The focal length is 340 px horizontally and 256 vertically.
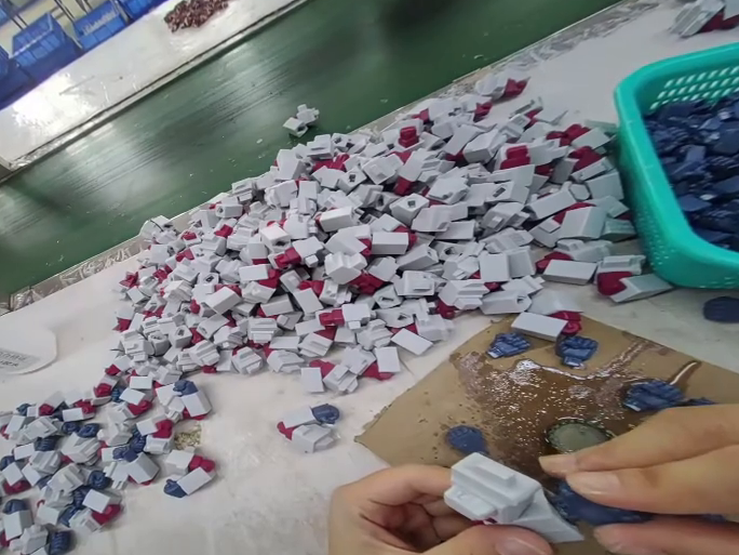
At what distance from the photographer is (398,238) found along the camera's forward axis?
0.889 ft

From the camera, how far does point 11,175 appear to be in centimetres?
52.3

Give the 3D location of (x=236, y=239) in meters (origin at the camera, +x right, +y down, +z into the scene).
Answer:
(-0.111, -0.045, 0.287)

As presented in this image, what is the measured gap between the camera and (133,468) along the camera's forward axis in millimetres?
191

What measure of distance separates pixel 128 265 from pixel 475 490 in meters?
0.401

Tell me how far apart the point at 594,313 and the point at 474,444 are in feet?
0.451

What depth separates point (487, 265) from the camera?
10.81 inches

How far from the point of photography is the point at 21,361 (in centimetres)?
24.2

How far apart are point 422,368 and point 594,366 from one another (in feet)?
0.308

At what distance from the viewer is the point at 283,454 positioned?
0.219 meters

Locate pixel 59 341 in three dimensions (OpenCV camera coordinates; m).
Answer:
(-0.338, 0.086, 0.288)

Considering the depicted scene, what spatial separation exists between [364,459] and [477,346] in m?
0.129

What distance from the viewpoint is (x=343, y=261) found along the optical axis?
0.237 m

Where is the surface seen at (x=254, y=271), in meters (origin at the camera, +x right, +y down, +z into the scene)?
(-0.084, -0.008, 0.251)

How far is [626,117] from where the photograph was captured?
0.303 meters

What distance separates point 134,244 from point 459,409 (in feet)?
1.287

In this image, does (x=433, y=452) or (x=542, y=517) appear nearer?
(x=542, y=517)

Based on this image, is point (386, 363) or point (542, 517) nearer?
point (542, 517)

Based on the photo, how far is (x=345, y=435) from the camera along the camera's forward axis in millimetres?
228

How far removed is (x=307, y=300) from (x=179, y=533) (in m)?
0.250
